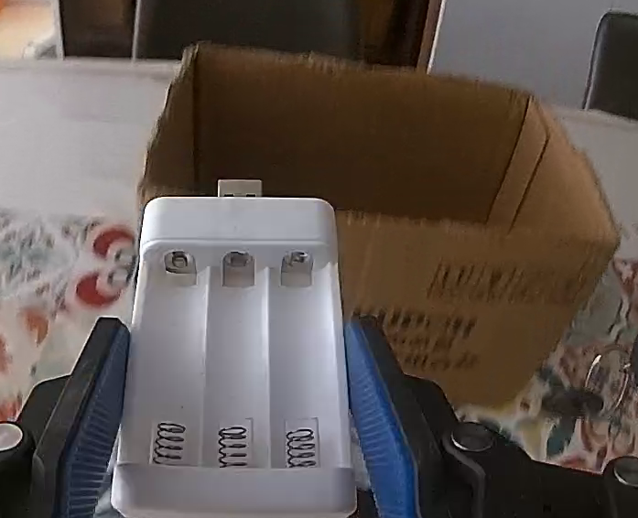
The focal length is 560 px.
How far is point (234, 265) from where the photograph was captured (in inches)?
4.90

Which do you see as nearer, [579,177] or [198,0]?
[579,177]

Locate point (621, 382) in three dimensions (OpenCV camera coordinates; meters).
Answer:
(0.230, 0.098, 0.376)

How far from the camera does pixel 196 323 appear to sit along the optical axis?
117 mm

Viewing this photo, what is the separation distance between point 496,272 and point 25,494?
0.735 ft

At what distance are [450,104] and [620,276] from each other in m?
0.249

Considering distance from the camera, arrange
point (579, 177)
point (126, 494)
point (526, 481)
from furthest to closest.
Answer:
point (579, 177)
point (126, 494)
point (526, 481)

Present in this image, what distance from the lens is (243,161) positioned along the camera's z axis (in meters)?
0.380

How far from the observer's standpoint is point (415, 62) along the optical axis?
1.202 metres

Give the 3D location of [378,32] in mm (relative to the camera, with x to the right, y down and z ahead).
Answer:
(150, -522, 1237)

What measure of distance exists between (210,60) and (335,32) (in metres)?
0.639

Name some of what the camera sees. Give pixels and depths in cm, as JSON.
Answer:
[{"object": "table", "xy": [23, 135], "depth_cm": 49.1}, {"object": "white battery charger", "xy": [238, 355], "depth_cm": 11.4}]

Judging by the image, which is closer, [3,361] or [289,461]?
[289,461]

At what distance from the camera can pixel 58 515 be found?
0.065 meters

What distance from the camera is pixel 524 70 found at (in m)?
1.111

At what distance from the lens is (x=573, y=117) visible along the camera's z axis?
2.224 ft

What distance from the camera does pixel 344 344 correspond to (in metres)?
0.119

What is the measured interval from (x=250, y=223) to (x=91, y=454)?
6.2 centimetres
